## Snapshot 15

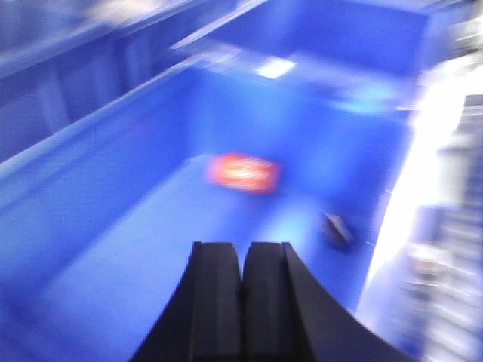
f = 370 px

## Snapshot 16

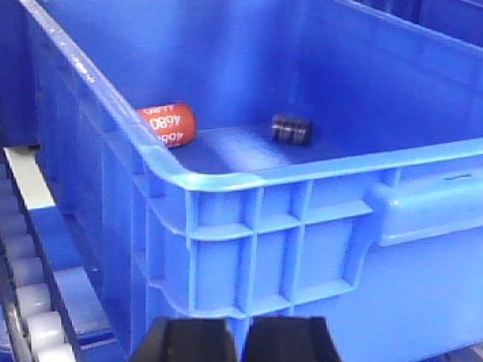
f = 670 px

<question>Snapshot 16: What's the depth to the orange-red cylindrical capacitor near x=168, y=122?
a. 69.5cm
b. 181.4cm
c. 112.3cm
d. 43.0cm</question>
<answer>a</answer>
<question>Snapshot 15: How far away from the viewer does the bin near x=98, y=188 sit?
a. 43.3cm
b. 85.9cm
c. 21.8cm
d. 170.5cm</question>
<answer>a</answer>
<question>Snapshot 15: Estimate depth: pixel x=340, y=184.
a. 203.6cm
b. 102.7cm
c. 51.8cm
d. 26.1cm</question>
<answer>c</answer>
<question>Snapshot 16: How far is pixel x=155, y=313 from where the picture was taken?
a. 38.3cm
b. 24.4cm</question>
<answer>a</answer>
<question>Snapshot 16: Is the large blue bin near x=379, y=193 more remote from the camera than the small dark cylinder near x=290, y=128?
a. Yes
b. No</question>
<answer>b</answer>
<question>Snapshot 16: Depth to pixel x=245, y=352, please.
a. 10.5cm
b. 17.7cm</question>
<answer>a</answer>
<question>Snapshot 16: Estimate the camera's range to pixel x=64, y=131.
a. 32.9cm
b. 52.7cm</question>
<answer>b</answer>
